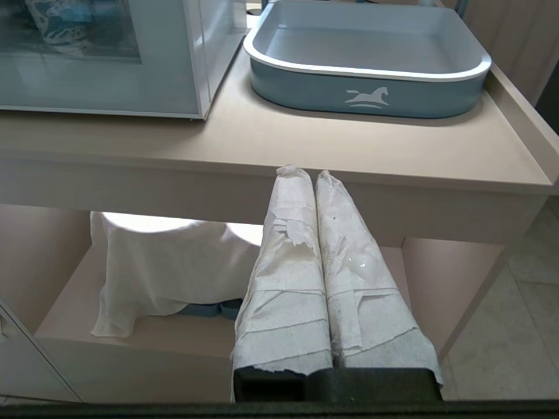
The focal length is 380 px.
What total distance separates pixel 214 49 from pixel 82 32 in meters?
0.160

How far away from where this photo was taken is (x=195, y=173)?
44.4 centimetres

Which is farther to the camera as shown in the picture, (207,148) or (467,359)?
(467,359)

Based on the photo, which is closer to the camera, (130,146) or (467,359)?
(130,146)

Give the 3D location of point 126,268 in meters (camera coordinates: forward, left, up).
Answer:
(0.754, 0.308, -0.118)

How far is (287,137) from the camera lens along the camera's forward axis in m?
0.468

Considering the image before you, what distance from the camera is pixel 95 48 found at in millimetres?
424

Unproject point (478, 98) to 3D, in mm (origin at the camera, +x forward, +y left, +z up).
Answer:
(552, -293, 164)

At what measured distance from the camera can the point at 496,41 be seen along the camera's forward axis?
962 millimetres

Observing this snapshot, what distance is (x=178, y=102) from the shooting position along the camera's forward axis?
45.8 cm

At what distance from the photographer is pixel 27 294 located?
2.552 ft

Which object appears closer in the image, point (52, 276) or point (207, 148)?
point (207, 148)

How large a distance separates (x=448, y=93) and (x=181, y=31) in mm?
337

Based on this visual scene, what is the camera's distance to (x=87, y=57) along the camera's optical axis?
0.431 m

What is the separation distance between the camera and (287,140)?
46.4 centimetres

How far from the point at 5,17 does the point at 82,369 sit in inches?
30.87

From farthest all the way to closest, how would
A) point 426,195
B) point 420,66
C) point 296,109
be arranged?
1. point 420,66
2. point 296,109
3. point 426,195

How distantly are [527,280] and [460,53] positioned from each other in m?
1.144

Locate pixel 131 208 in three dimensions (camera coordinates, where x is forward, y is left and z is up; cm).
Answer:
(50.0, 19.7, 0.1)

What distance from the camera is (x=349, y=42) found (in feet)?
2.343

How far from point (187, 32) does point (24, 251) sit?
61.8 centimetres

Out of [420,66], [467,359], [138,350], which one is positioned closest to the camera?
[420,66]

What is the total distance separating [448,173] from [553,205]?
1.590 meters
